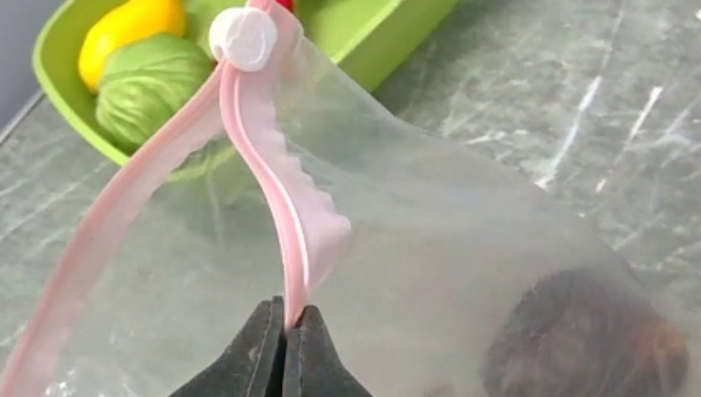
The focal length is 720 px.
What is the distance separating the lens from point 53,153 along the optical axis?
0.65m

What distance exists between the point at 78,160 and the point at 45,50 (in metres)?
0.10

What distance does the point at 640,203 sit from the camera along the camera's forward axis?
462 mm

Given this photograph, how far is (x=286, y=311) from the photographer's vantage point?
0.13 metres

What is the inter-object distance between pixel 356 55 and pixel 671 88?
214 millimetres

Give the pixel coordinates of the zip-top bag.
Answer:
(464,233)

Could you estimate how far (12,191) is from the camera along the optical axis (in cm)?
64.2

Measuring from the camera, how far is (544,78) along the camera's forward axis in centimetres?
53.4

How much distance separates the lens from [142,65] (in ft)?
1.78

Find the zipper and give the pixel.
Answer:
(254,138)

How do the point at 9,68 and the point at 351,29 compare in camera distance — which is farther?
the point at 9,68

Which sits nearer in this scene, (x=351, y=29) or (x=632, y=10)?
(x=632, y=10)

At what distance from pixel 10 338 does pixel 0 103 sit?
0.28 m

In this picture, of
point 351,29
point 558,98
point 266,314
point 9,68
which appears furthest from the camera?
point 9,68

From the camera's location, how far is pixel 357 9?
0.62m

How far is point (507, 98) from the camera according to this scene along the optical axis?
53.4 cm

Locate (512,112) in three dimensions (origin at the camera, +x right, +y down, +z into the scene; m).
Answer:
(0.115, -0.062, 0.527)

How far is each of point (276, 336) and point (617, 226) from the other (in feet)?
1.25

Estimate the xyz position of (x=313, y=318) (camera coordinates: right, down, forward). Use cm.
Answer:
(-0.7, 2.2, 13.3)
